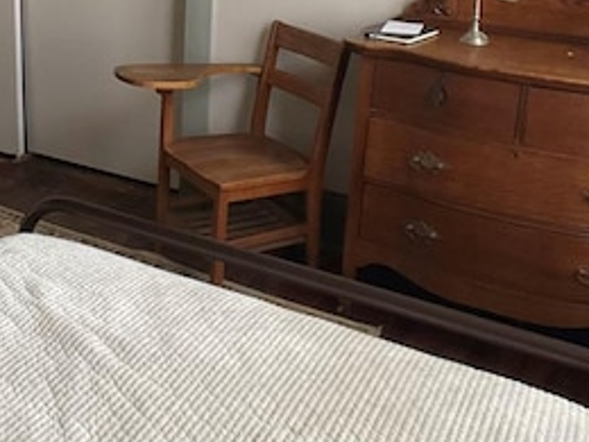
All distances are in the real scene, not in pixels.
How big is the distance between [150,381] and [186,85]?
151 centimetres

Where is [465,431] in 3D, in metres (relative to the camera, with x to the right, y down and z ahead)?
(0.21, 0.26, 1.11)

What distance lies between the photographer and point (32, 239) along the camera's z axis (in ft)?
4.83

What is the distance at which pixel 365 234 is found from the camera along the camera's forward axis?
2414 mm

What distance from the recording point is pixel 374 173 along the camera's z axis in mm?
2339

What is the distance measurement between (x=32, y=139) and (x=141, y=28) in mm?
793

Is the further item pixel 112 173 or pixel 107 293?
pixel 112 173

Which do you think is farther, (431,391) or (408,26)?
(408,26)

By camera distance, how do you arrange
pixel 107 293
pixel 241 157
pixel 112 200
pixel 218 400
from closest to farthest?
pixel 218 400 < pixel 107 293 < pixel 241 157 < pixel 112 200

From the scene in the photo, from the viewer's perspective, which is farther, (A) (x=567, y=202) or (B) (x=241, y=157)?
(B) (x=241, y=157)

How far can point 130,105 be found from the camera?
10.2 ft

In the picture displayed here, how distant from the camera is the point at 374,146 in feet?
7.60

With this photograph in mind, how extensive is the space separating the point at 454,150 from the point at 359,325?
58 cm

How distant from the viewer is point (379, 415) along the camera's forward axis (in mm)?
1120

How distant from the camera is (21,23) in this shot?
3189 millimetres

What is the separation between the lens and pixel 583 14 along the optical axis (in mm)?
2352

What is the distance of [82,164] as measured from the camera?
10.9 feet

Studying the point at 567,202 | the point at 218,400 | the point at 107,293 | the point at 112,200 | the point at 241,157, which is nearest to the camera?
the point at 218,400

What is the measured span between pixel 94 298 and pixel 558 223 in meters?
1.30

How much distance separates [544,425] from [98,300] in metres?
0.66

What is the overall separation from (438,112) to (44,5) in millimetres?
1797

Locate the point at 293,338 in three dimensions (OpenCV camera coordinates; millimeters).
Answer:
(-7, 173, 1269)

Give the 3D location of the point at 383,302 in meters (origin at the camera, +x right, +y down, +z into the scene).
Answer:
(0.13, 0.12, 1.32)
